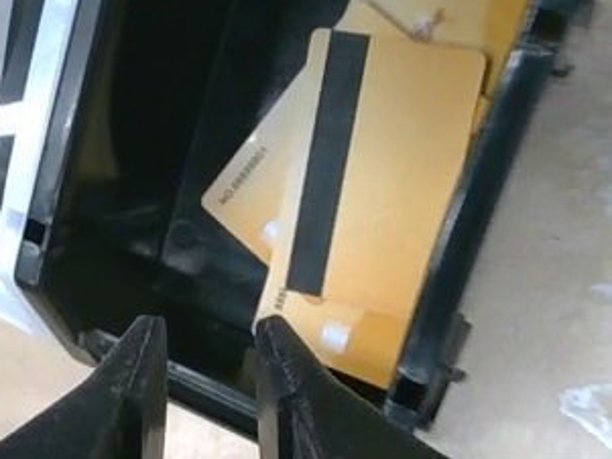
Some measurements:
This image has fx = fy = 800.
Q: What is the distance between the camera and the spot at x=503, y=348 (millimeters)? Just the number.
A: 266
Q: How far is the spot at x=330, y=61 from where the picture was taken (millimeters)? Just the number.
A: 258
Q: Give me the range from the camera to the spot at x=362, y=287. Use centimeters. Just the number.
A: 27
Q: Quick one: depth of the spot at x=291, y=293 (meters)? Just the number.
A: 0.27
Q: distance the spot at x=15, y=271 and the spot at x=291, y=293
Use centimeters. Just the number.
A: 9
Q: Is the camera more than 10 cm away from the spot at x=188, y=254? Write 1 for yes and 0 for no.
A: 1
